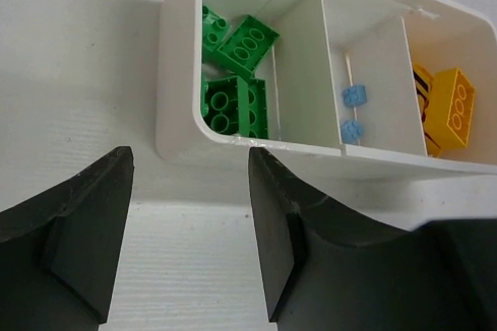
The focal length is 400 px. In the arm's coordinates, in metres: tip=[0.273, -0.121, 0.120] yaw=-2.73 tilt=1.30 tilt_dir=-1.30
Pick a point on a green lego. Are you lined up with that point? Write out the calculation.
Green lego: at (240, 55)
Spot straight below the gripper: (120, 201)
Error right in the picture ≈ 0.078 m
Error up in the picture ≈ 0.111 m
Picture right, in the arm's axes = (cos(yaw), sin(yaw)) = (cos(-2.73), sin(-2.73)) = (-0.916, -0.400)
Picture up, in the arm's axes = (-sin(yaw), cos(yaw)) = (0.400, -0.916)
Move = error right × picture right + error up × picture up = 0.078 × (-0.916, -0.400) + 0.111 × (0.400, -0.916) = (-0.027, -0.133) m
Target = tip + move = (0.273, -0.121) + (-0.027, -0.133) = (0.246, -0.254) m
Distance to move = √((-0.027)² + (-0.133)²) = 0.136 m
Lined up (within 0.02 m)? 0.136 ≥ 0.02, so no
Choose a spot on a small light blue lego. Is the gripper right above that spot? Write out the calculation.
Small light blue lego: at (355, 96)
Spot straight below the gripper: (120, 201)
Error right in the picture ≈ 0.195 m
Error up in the picture ≈ 0.099 m
Picture right, in the arm's axes = (cos(yaw), sin(yaw)) = (cos(-2.73), sin(-2.73)) = (-0.916, -0.400)
Picture up, in the arm's axes = (-sin(yaw), cos(yaw)) = (0.400, -0.916)
Move = error right × picture right + error up × picture up = 0.195 × (-0.916, -0.400) + 0.099 × (0.400, -0.916) = (-0.139, -0.169) m
Target = tip + move = (0.273, -0.121) + (-0.139, -0.169) = (0.134, -0.290) m
Distance to move = √((-0.139)² + (-0.169)²) = 0.219 m
Lined up (within 0.02 m)? 0.219 ≥ 0.02, so no
